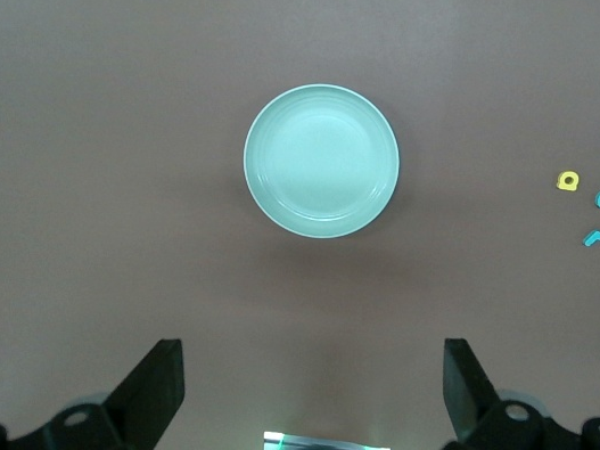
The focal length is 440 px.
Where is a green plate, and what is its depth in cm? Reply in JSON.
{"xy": [320, 154], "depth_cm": 58.1}
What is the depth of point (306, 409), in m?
0.669
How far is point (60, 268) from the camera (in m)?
0.636
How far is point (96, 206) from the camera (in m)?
0.614
